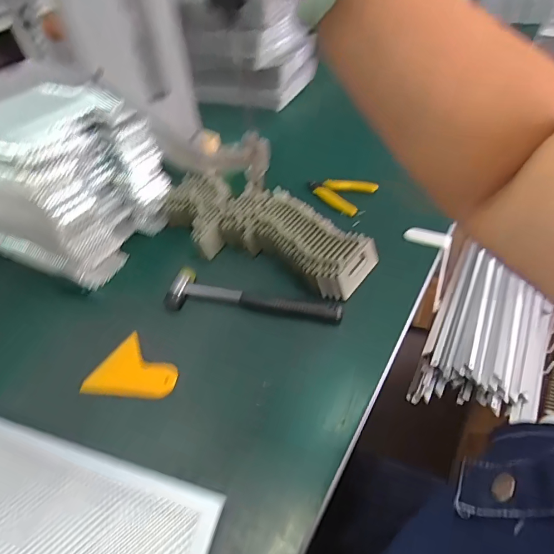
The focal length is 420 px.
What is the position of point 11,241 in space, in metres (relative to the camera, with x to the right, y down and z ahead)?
(-0.410, -0.055, 0.650)

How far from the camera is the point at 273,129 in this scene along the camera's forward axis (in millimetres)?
957

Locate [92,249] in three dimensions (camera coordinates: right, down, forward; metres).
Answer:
(-0.265, -0.040, 0.604)

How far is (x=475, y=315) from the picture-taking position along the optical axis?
1.931 ft

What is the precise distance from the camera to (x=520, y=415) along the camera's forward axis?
59.4 cm

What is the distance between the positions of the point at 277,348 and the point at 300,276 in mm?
210

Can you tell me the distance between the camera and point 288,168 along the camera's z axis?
102.3 cm

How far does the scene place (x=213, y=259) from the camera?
644mm

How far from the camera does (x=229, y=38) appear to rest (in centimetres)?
85.0

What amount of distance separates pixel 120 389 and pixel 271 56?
68.9cm

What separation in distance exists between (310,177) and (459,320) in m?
0.547

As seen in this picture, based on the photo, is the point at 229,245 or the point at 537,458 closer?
the point at 537,458

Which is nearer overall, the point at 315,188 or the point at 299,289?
the point at 299,289

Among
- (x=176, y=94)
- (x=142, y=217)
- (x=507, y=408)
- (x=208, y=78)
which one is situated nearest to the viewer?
(x=176, y=94)

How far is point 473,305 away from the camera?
58.7 centimetres

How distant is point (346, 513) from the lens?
0.440m

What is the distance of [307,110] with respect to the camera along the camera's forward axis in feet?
2.892

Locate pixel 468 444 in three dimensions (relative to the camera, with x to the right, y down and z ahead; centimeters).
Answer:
(32.9, 28.8, 72.3)

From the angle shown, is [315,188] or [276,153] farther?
[276,153]

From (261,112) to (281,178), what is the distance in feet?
0.572

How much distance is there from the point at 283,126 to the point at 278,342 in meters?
0.490

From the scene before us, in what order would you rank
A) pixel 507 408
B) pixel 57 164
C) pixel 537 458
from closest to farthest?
pixel 537 458, pixel 57 164, pixel 507 408

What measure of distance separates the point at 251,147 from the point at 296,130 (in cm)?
64.3
